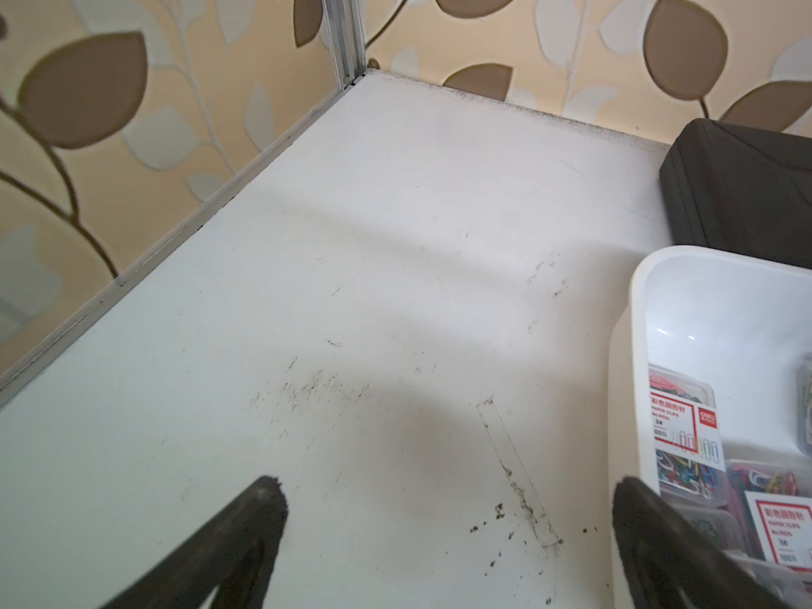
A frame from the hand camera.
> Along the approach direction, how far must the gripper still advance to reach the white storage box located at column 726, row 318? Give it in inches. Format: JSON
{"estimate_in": 5.8}
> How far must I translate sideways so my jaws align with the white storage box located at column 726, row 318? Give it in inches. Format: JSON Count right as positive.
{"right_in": 7.7}
